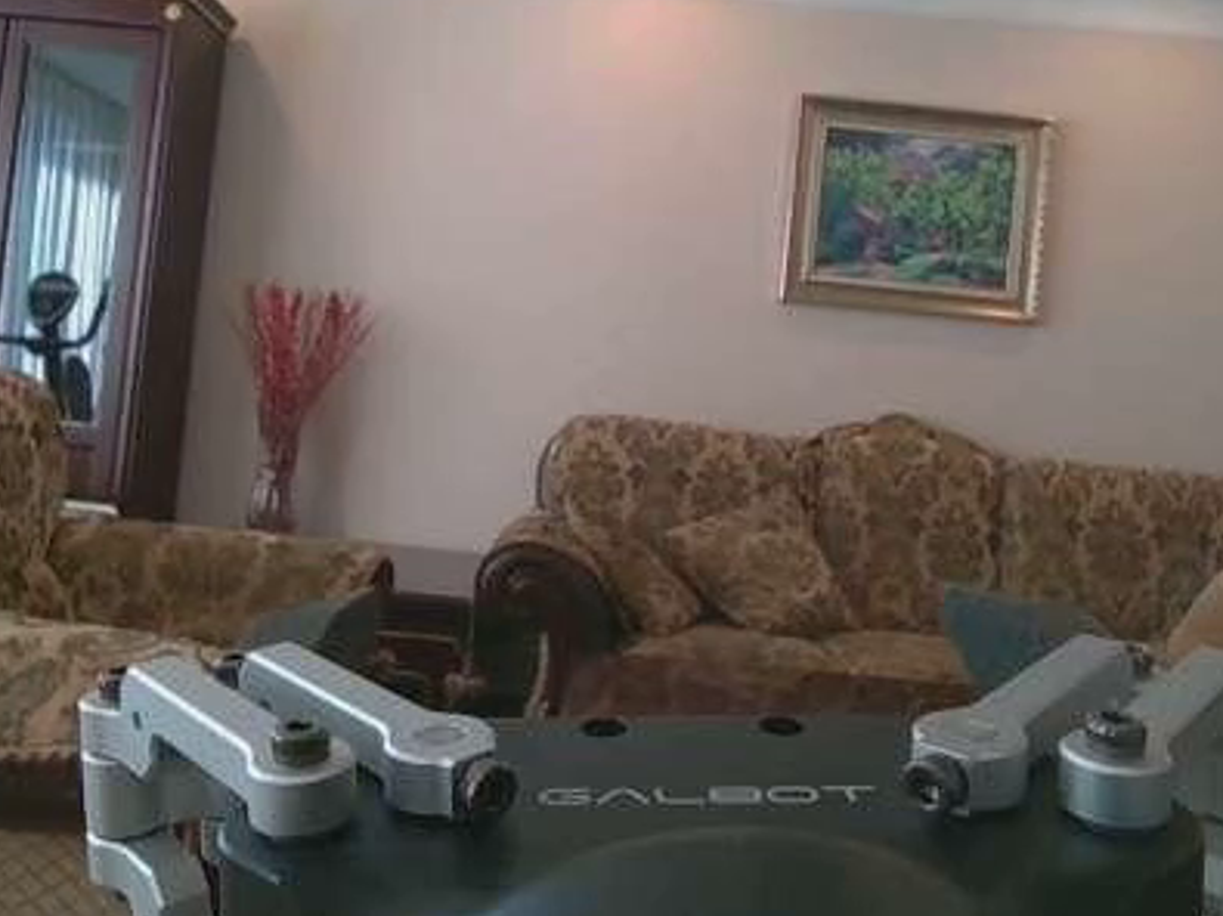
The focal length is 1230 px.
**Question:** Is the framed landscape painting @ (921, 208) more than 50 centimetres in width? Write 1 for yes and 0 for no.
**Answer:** 1

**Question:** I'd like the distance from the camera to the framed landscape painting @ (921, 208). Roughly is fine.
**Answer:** 379 centimetres

